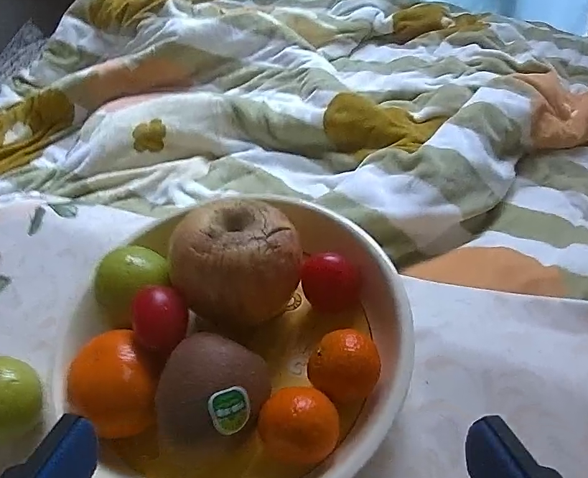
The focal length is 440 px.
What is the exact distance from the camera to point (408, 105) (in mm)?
705

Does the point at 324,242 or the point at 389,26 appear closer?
the point at 324,242

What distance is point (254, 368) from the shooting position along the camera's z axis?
0.642ft

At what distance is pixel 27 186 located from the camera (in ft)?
2.532

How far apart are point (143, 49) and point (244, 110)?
33.0 centimetres

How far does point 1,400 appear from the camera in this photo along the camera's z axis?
20.1cm

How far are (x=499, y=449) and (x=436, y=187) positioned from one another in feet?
1.384

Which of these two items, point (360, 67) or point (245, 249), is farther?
point (360, 67)

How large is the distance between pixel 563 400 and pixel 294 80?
2.230 ft

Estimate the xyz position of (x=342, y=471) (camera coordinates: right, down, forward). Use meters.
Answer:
(0.021, 0.095, 0.164)

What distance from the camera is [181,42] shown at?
0.797m

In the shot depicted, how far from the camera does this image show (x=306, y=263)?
0.238m

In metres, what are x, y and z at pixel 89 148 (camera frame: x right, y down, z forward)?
(-0.368, -0.174, 0.733)

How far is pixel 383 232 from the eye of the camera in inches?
18.43

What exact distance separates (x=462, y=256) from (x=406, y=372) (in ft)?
1.001

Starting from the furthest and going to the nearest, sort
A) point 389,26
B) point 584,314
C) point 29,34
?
point 29,34 > point 389,26 > point 584,314

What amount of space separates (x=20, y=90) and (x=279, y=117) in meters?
0.732

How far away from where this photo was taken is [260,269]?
209mm

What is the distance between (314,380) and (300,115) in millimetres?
528

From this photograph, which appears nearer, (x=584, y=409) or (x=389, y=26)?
(x=584, y=409)

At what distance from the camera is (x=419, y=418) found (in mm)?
205

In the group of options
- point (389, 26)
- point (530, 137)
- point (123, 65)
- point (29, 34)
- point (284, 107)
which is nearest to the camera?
point (530, 137)

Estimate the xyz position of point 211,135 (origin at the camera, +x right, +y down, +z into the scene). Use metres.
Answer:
(-0.131, -0.169, 0.692)
